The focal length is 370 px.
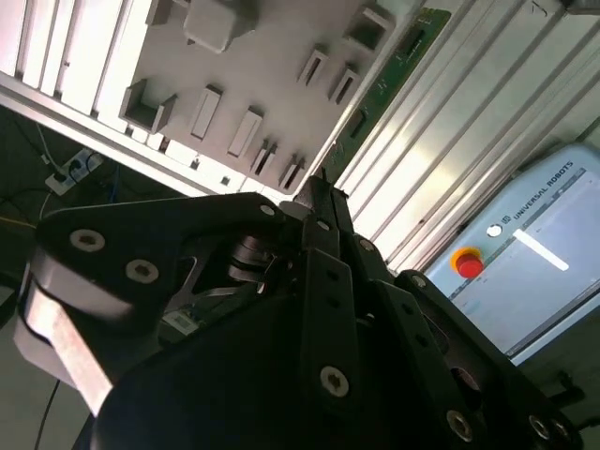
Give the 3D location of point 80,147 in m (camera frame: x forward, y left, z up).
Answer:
(1.283, 0.761, 0.259)

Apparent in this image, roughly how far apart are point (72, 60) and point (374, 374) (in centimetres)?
43.5

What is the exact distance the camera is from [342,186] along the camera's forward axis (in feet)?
1.463

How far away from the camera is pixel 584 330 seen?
1713 mm

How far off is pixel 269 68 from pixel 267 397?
35.8 centimetres

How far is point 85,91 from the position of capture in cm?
39.3

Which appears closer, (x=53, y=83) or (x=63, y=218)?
(x=63, y=218)

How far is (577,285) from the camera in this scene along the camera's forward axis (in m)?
0.481

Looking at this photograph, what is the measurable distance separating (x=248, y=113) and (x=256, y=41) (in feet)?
0.226

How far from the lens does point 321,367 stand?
0.067m

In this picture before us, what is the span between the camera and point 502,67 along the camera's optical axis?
37.3 centimetres

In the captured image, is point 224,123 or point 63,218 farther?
point 224,123

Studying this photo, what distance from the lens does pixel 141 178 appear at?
1.339 meters

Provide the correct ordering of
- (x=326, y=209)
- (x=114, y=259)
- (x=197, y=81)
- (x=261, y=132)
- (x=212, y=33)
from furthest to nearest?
(x=261, y=132) > (x=197, y=81) > (x=212, y=33) > (x=326, y=209) > (x=114, y=259)

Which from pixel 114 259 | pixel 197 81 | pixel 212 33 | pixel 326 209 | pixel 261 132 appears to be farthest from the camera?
pixel 261 132

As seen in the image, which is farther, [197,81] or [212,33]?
[197,81]

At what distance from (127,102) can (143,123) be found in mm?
23

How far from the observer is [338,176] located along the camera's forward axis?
17.0cm

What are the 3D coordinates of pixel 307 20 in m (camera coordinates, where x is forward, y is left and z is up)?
(0.349, -0.009, 0.191)

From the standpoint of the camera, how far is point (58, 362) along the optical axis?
7.9 centimetres

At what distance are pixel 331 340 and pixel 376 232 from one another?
1.364 feet

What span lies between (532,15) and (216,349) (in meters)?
0.427

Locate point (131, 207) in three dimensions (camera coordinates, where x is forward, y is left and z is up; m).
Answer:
(0.089, 0.040, 0.003)
